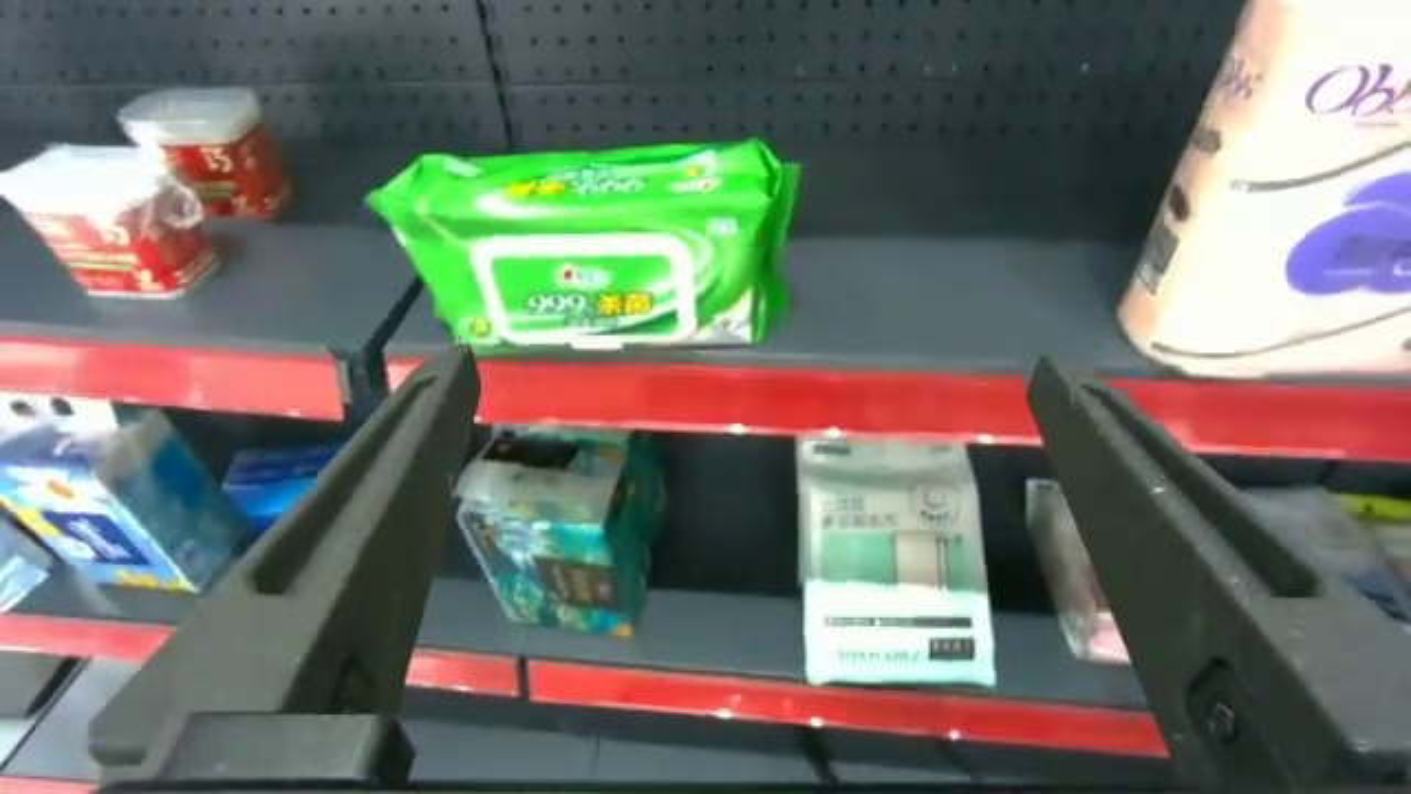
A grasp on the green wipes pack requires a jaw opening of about 109mm.
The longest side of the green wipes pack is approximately 196mm.
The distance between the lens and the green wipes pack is 361mm.
